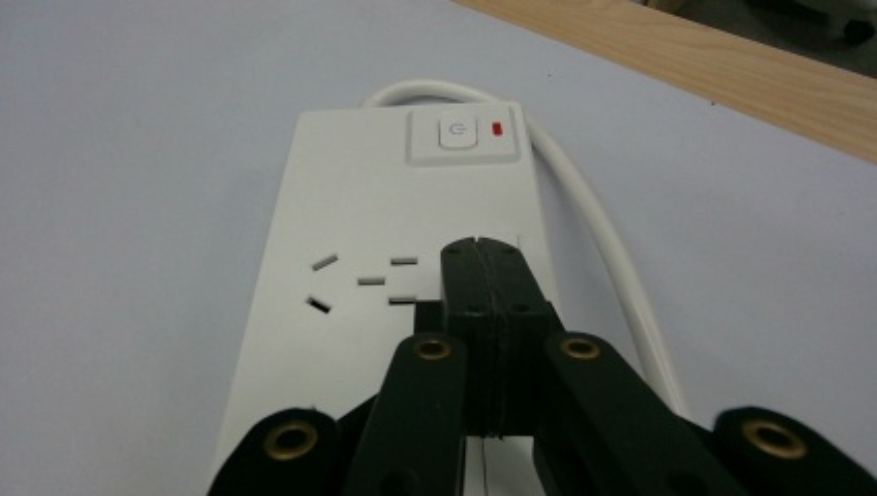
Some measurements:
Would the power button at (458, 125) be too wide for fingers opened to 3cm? No
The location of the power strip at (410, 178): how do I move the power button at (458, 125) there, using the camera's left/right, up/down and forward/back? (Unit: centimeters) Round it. Left by 2cm, down by 2cm, back by 1cm
